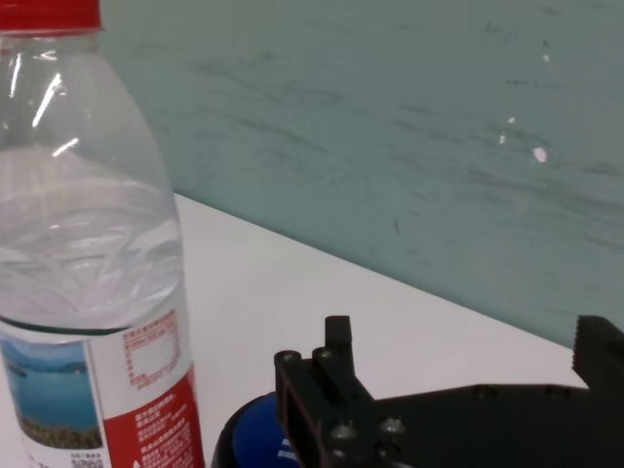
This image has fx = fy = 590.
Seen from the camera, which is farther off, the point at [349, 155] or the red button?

I'd need a view that shows the red button, and this one doesn't.

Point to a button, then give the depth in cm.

[255, 438], 26.3 cm

